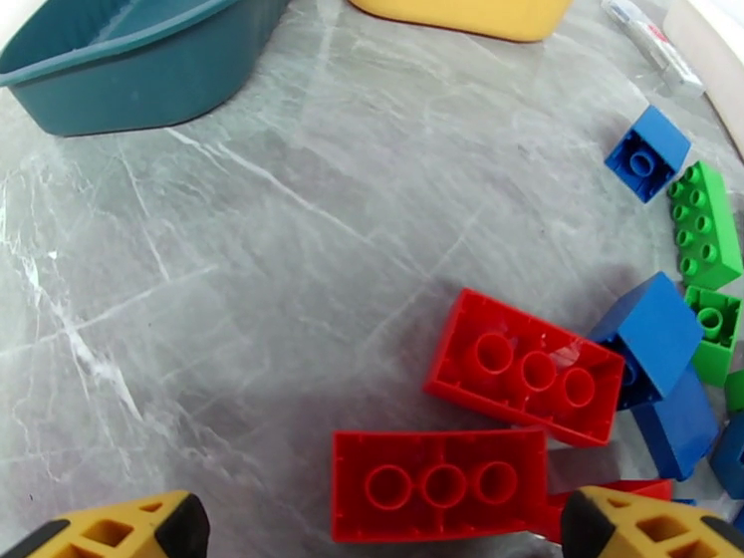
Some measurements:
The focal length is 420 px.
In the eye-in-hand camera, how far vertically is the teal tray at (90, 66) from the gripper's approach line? 12.1 cm up
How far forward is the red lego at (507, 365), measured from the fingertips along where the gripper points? Approximately 4.4 cm
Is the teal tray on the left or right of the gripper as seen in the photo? Left
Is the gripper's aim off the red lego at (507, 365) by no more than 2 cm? No
